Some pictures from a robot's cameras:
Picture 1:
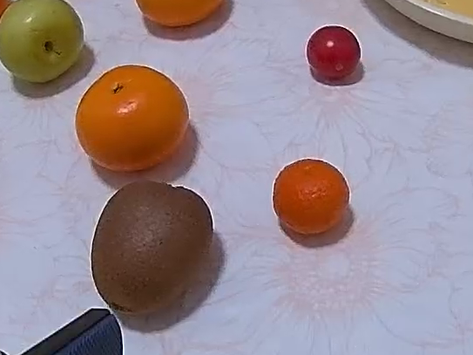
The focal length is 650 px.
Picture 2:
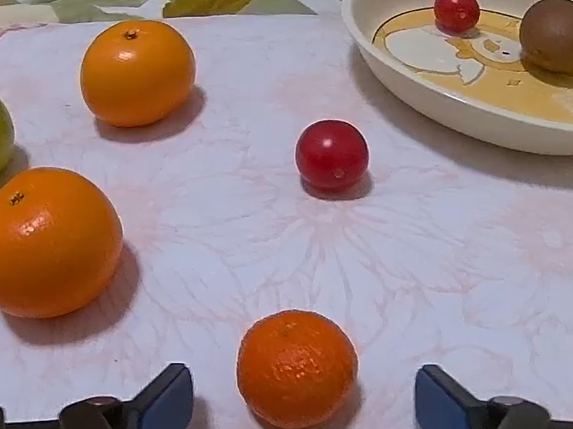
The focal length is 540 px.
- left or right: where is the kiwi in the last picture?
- right
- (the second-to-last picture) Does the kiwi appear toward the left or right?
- left
